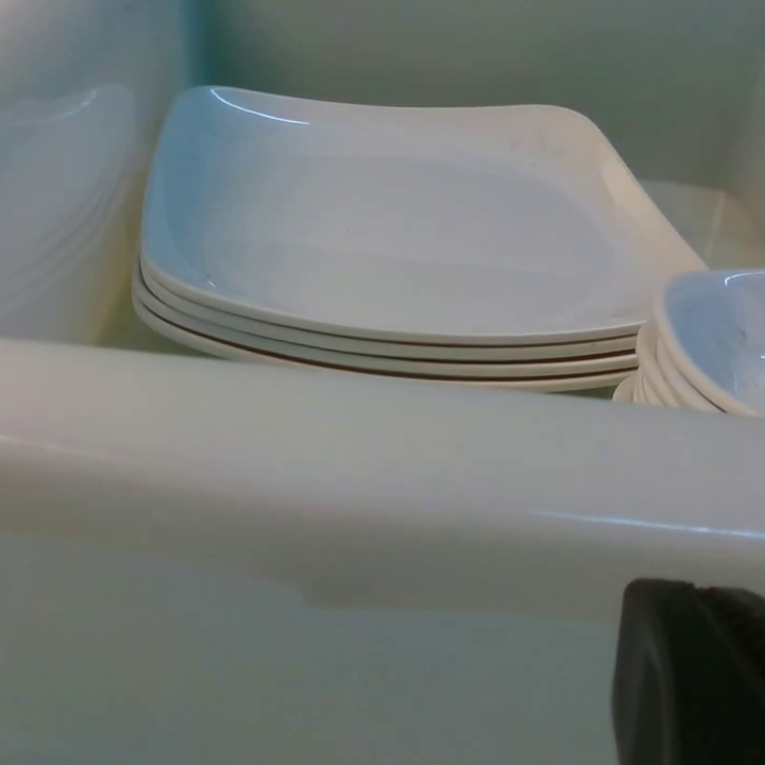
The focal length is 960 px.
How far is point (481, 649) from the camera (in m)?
0.157
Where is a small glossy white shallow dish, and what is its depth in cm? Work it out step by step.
Location: (456, 226)
Endpoints: (146, 205), (680, 236)
Apparent span = √((680 − 146)² + (236 − 205)²) = 535 px
Physical span ≈ 23.9 cm
Distance from the camera = focal length × physical span ÷ apparent span = 960 × 23.9 ÷ 535 = 42.9 cm
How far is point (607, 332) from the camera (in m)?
0.353
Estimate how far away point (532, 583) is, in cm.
12.3
